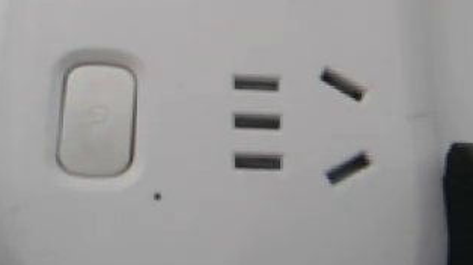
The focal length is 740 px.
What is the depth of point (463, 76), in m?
0.15
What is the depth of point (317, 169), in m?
0.11
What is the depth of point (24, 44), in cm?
11.4
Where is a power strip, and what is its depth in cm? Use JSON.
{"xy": [216, 176], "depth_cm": 10.9}
